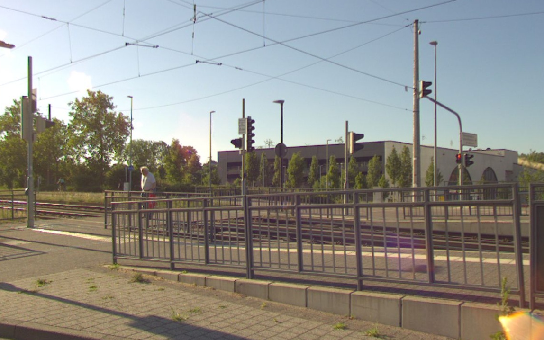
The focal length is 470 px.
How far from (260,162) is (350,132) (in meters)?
37.8

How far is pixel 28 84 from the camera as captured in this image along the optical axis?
12.3 meters

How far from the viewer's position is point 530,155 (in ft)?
157

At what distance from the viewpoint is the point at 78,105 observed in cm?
5090

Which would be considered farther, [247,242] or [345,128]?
[345,128]

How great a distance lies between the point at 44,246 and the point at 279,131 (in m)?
11.9

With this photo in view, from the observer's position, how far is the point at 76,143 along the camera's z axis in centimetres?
5178

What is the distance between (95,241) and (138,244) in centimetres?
105

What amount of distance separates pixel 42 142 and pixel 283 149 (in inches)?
2014

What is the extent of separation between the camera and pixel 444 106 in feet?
85.9

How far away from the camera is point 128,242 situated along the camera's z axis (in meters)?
9.44

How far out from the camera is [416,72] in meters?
31.9

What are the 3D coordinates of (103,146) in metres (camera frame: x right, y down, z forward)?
(-18.36, -2.48, 50.28)

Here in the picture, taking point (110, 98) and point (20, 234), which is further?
point (110, 98)

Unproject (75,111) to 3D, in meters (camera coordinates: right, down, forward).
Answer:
(-21.83, -6.35, 51.07)

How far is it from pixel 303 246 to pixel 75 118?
47.2 metres

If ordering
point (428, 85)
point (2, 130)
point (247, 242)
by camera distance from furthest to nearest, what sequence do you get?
point (2, 130) > point (428, 85) > point (247, 242)

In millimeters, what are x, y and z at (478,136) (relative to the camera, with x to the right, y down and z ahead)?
(12295, -1965, 29418)

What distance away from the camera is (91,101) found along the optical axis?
52.2 meters

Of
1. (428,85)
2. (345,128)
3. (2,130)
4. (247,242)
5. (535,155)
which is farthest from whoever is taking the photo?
(2,130)

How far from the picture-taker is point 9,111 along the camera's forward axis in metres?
66.3

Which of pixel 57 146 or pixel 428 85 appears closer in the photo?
pixel 428 85

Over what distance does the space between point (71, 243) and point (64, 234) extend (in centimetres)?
141
